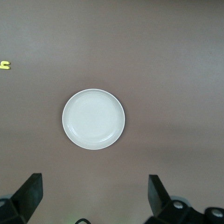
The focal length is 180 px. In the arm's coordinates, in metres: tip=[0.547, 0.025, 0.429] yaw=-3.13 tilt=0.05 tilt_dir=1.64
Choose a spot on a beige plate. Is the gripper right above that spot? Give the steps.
Beige plate: pixel (93, 119)
Going straight down, the gripper lands at: (103, 108)
Offset right in the image ≈ -0.034 m
Offset up in the image ≈ -0.036 m
Image right, in the arm's axes = (cos(yaw), sin(yaw)) = (cos(-3.13), sin(-3.13)) = (-1.000, -0.012)
Image up, in the arm's axes = (-sin(yaw), cos(yaw)) = (0.012, -1.000)
Move = offset right × image right + offset up × image up = -0.034 × (-1.000, -0.012) + (-0.036) × (0.012, -1.000) = (0.034, 0.036) m
Goal = tip + move = (0.547, 0.025) + (0.034, 0.036) = (0.581, 0.061) m
Distance to move = √(0.034² + 0.036²) = 0.050 m
Lined up (within 0.02 m)? 0.050 ≥ 0.02, so no
